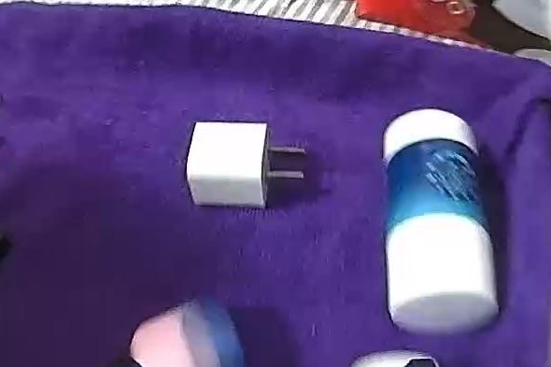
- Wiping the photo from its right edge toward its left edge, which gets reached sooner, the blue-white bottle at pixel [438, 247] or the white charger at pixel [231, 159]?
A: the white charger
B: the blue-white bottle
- B
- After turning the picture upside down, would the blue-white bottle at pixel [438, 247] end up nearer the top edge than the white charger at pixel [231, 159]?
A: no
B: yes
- B
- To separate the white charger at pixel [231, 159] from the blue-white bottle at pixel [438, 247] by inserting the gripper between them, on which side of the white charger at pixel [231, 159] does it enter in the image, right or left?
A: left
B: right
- B
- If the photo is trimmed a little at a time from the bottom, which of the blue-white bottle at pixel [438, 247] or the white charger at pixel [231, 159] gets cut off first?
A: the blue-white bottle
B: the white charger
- A
